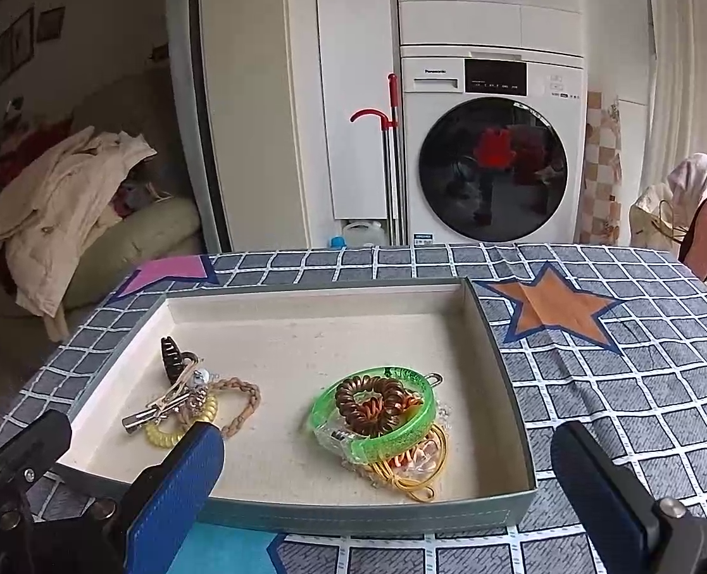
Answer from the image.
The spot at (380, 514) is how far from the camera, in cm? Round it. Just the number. 15
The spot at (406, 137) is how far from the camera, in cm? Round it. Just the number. 117
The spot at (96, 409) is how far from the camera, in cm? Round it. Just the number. 24
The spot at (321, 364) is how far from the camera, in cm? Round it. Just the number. 29
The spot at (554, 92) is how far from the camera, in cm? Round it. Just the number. 100
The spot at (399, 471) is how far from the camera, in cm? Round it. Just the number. 19
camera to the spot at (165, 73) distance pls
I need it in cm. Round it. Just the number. 128
